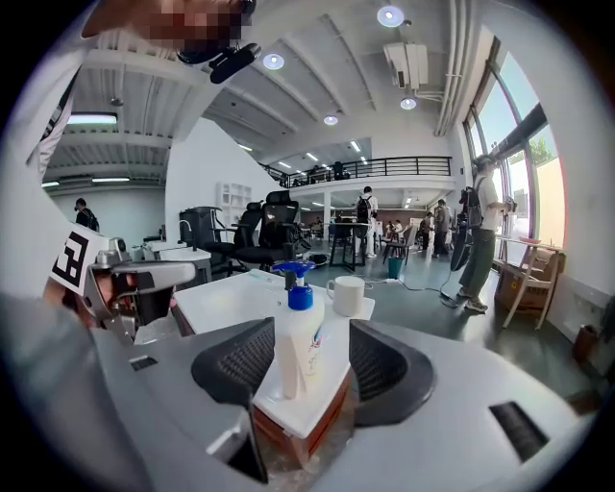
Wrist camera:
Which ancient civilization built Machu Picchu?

Machu Picchu was built by the Inca.

Tell me how much more distant the point at (x=264, y=129) is than the point at (x=421, y=187). I need it in m. Leave out the unit.

1.50

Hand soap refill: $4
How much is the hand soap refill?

The hand soap refill costs $4.

how far is it the point at (x=264, y=129) to the railed mezzanine at (x=384, y=170)
I need it in m. Leave out the unit.

6.34

Tell me which of the point at (x=210, y=226) and the railed mezzanine at (x=384, y=170) is more distant from the lens.

railed mezzanine at (x=384, y=170)

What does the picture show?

A gripper's jaws are around a white bottle with a blue top, in a large, bright workspace with people in the background.

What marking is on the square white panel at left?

It has a bold black blocky pattern, like a printed visual tag.

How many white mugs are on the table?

Just one.

